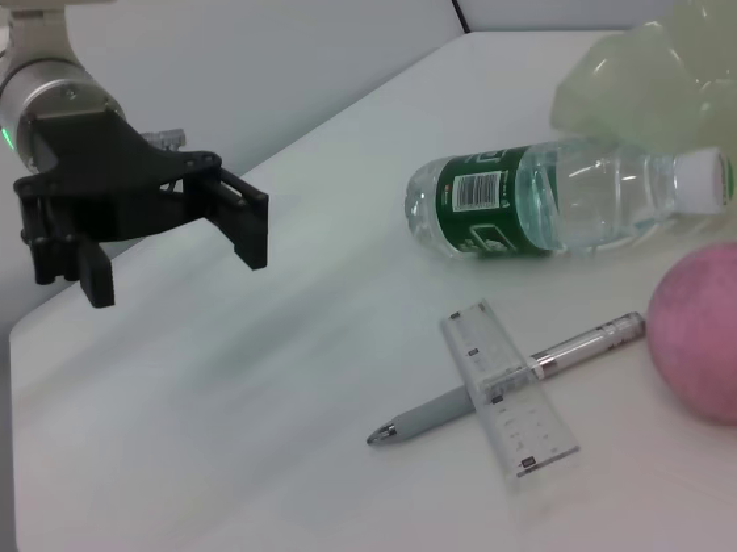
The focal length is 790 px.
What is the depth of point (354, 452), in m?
0.39
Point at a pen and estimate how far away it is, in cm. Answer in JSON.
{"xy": [452, 406], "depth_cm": 37.6}
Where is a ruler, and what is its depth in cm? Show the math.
Position in the image: (528, 434)
Edges: (472, 402), (534, 373)
Span in pixels = sqrt((534 - 472)**2 + (402 - 373)**2) = 68 px
Actual span ~ 3.1 cm
Distance from the camera = focal length * actual span / span in pixels = 790 * 3.1 / 68 = 36.0 cm
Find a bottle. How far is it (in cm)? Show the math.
Position in the image: (577, 193)
Edges: (564, 141), (573, 250)
Span in pixels = sqrt((573 - 564)**2 + (250 - 141)**2) = 109 px
Actual span ~ 5.9 cm
Distance from the camera = focal length * actual span / span in pixels = 790 * 5.9 / 109 = 42.8 cm
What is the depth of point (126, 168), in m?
0.36
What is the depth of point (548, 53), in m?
0.74
